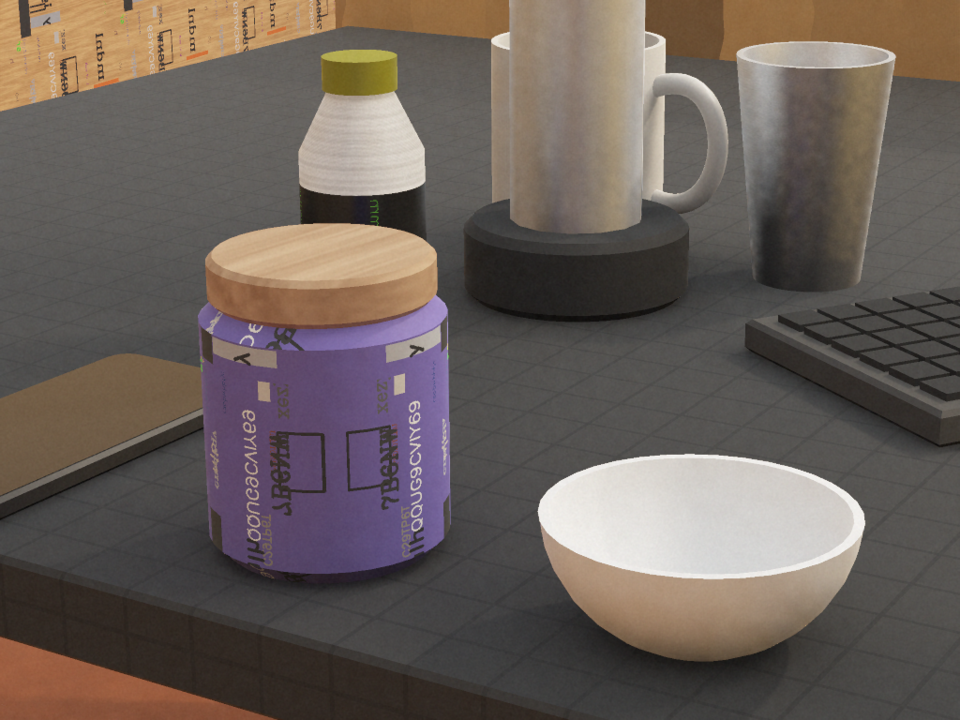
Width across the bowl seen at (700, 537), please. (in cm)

8

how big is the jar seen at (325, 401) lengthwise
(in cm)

12

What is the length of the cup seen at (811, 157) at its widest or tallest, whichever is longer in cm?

12

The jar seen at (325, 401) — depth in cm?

62

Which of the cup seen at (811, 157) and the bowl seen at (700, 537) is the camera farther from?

cup

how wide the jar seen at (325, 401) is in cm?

8

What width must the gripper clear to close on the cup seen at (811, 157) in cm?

6

